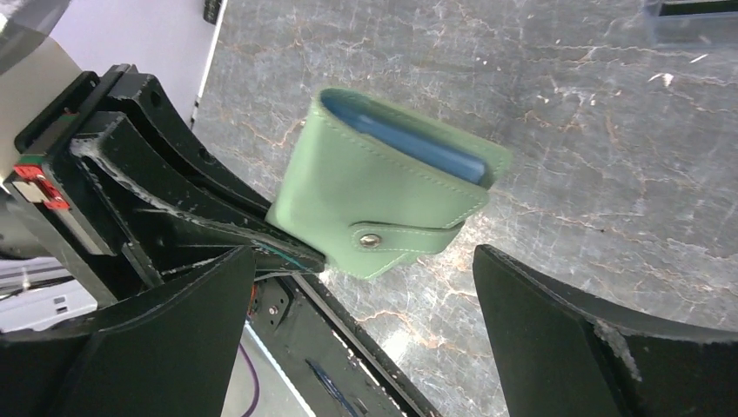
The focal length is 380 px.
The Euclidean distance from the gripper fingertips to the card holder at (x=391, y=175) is 1.3 inches.
